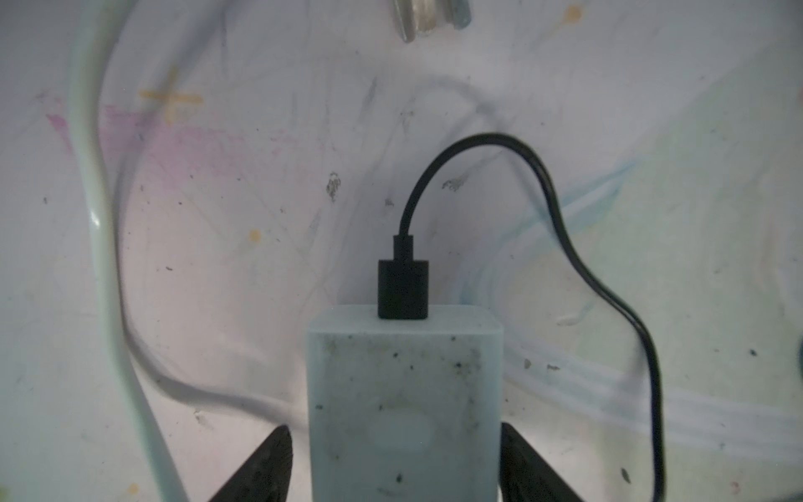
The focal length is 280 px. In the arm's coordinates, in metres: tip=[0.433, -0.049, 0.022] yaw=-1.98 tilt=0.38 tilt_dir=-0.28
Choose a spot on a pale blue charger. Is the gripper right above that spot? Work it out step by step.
Pale blue charger: at (404, 391)
Spot straight below the gripper: (387, 437)
Gap right in the image ≈ 0.005 m
Gap up in the image ≈ 0.022 m
Image right, in the arm's axes = (cos(yaw), sin(yaw)) = (cos(-1.98), sin(-1.98)) = (-0.398, -0.917)
Image up, in the arm's axes = (-sin(yaw), cos(yaw)) = (0.917, -0.398)
Move = gap right · image right + gap up · image up = 0.005 · (-0.398, -0.917) + 0.022 · (0.917, -0.398) = (0.018, -0.013) m
New position = tip + move = (0.433, -0.049) + (0.018, -0.013) = (0.451, -0.062) m
Length of the move = √(0.018² + (-0.013)²) = 0.022 m
Lined up (within 0.02 m)? 0.022 ≥ 0.02, so no
